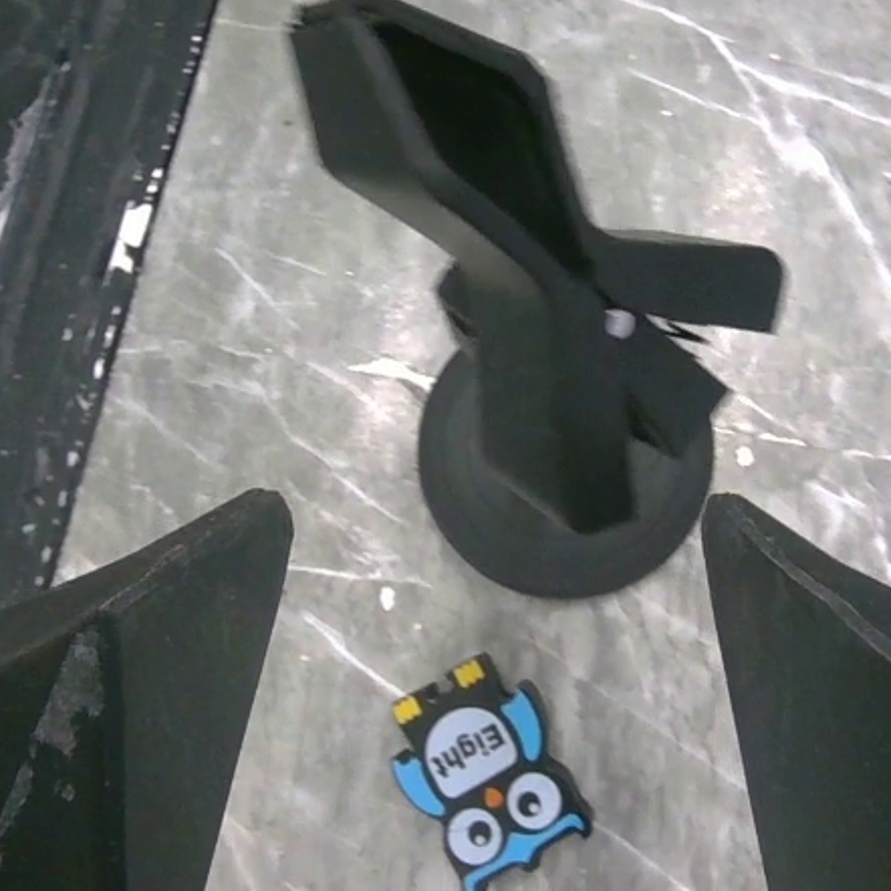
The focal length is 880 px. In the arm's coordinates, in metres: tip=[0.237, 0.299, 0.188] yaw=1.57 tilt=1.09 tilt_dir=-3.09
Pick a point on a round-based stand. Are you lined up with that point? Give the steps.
Round-based stand: pixel (551, 563)
Spot straight below the gripper: (556, 559)
Error right in the picture ≈ -0.001 m
Error up in the picture ≈ -0.001 m
Picture right, in the arm's axes = (cos(yaw), sin(yaw)) = (cos(1.57), sin(1.57)) = (0.001, 1.000)
Picture up, in the arm's axes = (-sin(yaw), cos(yaw)) = (-1.000, 0.001)
Move = error right · picture right + error up · picture up = -0.001 · (0.001, 1.000) + (-0.001) · (-1.000, 0.001) = (0.001, -0.001) m
New position = tip + move = (0.237, 0.299) + (0.001, -0.001) = (0.238, 0.298) m
Distance to move = √(0.001² + (-0.001)²) = 0.001 m
Lined up (within 0.02 m)? 0.001 < 0.02, so yes
